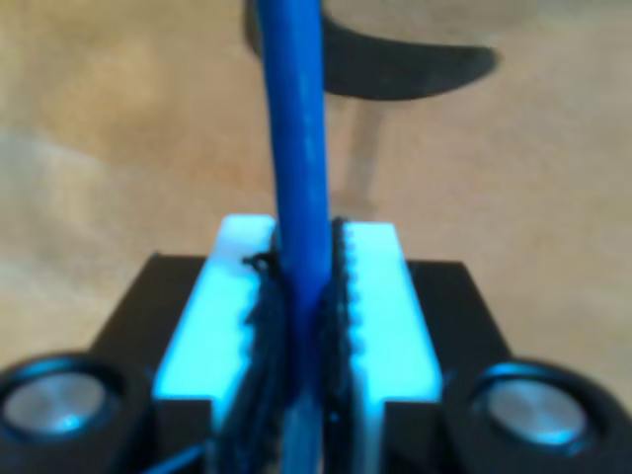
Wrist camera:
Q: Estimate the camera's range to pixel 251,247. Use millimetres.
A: It's about 100mm away.
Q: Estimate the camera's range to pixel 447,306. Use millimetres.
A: It's about 85mm away.
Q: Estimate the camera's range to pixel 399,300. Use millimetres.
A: It's about 86mm away.
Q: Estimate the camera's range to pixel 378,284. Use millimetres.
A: It's about 89mm away.
